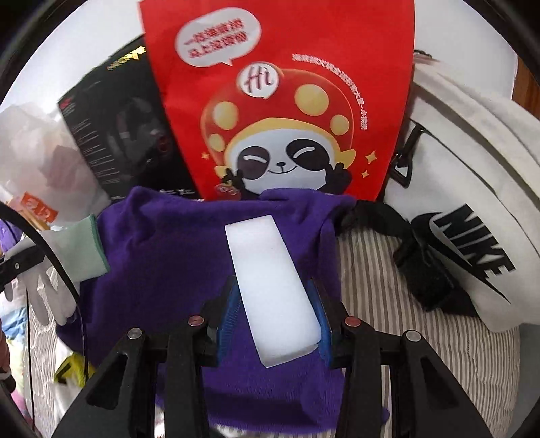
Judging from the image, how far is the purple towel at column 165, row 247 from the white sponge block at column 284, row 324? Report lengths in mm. 203 millimeters
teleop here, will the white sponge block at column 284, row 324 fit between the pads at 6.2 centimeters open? yes
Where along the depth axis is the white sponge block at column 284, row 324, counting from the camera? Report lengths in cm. 8.3 centimeters
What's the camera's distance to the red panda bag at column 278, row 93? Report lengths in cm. 14.6 centimeters
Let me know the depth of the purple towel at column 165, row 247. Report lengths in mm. 231 millimeters
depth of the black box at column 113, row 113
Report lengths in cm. 16.6 centimeters
